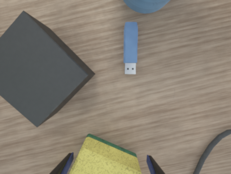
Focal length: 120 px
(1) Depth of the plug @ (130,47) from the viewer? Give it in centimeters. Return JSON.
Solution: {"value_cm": 12.0}
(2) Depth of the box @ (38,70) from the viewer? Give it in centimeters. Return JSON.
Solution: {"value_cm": 9.3}
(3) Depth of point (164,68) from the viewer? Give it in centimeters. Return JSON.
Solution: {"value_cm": 13.3}
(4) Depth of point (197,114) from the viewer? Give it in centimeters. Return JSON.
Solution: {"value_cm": 14.1}
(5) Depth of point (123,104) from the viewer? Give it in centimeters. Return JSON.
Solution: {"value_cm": 13.8}
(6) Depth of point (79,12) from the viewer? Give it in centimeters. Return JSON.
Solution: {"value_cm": 12.4}
